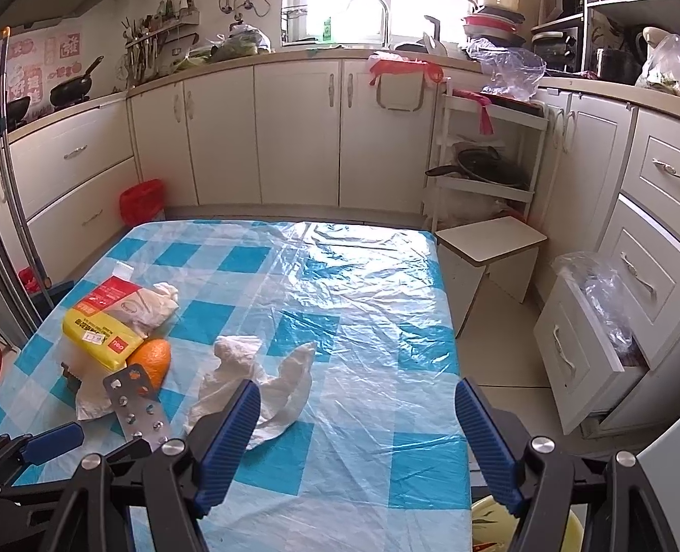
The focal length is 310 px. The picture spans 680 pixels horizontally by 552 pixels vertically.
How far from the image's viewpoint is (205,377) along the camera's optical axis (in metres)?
0.213

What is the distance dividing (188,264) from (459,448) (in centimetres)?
36.8

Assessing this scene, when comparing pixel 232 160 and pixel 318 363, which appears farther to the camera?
pixel 232 160

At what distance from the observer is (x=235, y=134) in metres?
1.247

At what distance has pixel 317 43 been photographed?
54.76 inches

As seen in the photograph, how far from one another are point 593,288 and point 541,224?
47.0 centimetres

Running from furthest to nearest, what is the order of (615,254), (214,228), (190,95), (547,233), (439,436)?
1. (190,95)
2. (547,233)
3. (615,254)
4. (214,228)
5. (439,436)

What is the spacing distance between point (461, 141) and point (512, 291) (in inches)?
22.76

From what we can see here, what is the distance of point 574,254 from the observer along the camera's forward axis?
0.540 m

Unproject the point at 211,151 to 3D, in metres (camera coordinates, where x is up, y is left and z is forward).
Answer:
(0.594, 0.604, 1.306)

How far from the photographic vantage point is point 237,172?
1.354 metres

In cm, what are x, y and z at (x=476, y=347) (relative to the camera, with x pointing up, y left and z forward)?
(-19.6, -38.4, 80.2)

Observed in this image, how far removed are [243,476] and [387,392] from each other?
0.122m

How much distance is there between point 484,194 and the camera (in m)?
0.992

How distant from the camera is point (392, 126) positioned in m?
1.126

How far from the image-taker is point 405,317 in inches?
11.42

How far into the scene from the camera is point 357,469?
170mm

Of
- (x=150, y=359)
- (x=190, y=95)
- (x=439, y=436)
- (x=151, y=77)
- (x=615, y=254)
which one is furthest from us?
(x=151, y=77)

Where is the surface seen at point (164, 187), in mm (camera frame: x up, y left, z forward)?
(488, 929, 1428)

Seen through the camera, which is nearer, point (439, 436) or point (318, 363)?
point (439, 436)

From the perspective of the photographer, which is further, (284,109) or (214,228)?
(284,109)

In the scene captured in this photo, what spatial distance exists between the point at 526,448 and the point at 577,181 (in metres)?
0.906

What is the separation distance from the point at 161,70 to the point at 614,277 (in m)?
2.262
